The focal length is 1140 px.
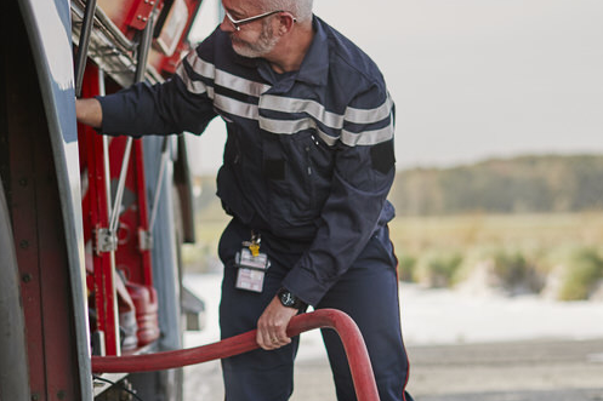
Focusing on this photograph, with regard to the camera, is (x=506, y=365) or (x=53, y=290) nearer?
(x=53, y=290)

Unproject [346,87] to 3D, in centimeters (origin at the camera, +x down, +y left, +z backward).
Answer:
(-31, -12, -320)

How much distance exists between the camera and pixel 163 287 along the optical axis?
435 cm

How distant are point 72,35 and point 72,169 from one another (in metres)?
0.40

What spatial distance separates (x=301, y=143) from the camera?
3.21 meters

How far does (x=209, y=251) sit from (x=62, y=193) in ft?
80.4

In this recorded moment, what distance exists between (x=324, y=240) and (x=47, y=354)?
101cm

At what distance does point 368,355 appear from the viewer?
309cm

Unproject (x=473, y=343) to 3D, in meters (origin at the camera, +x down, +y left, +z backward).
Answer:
(1.41, -1.68, -11.36)

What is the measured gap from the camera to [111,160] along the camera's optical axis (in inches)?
151

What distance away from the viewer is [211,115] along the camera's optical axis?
3.38m

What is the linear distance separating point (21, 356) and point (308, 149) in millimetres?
1344

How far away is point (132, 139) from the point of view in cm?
388

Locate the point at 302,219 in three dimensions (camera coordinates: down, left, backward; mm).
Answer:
(57, -3, -3341)

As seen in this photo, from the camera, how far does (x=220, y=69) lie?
327 centimetres

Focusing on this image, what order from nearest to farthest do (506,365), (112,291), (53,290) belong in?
1. (53,290)
2. (112,291)
3. (506,365)

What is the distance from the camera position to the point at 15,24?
94.1 inches

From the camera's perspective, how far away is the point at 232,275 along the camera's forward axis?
3458 millimetres

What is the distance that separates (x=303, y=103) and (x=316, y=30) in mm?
255

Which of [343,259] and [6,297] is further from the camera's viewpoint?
[343,259]

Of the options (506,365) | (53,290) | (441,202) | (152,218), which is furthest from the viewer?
(441,202)

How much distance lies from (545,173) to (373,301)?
5563cm

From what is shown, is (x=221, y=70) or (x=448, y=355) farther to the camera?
(x=448, y=355)
